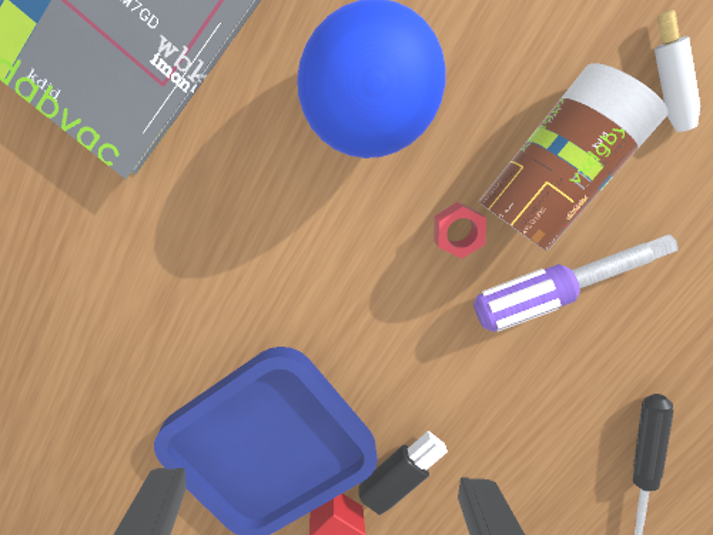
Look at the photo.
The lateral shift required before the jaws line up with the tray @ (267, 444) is 27mm left.
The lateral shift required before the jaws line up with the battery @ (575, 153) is 88mm right.
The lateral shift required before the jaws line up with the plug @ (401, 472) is 40mm right.
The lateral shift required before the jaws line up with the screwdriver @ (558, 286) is 97mm right.
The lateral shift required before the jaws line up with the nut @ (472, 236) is 63mm right.
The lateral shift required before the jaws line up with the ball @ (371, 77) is 14mm right.
